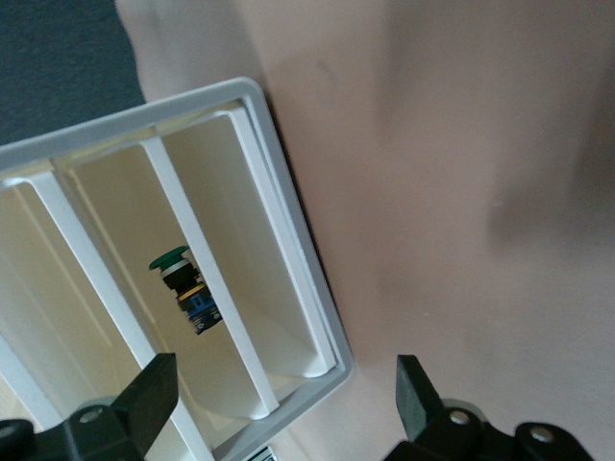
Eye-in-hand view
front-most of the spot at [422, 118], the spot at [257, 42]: the spot at [422, 118]
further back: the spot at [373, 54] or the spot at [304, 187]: the spot at [304, 187]
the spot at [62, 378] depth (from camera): 11 inches
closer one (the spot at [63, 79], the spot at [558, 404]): the spot at [558, 404]
